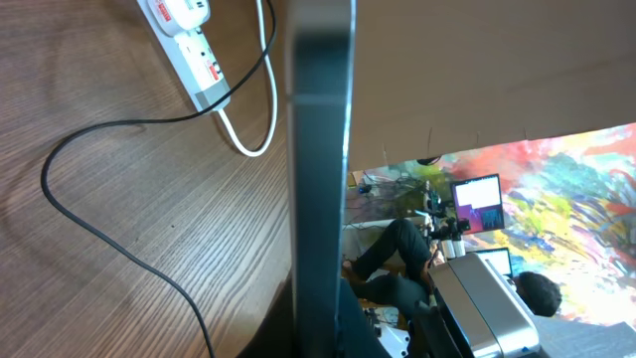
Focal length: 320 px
(1) Along the viewing direction, how far away is the point at (435, 149)? Answer in mm. Leave out the unit.
Solution: 826
(2) How much further from the lens than the point at (249, 50) is the point at (565, 114)? Answer in mm. Leave out the unit.
Solution: 125
(3) Between the point at (41, 189) and the point at (228, 325), which is at greater depth?
Solution: point at (228, 325)
(4) Any idea how far the point at (435, 149) is from the point at (348, 230)? Answer in mm. Leave out the unit.
Solution: 1685
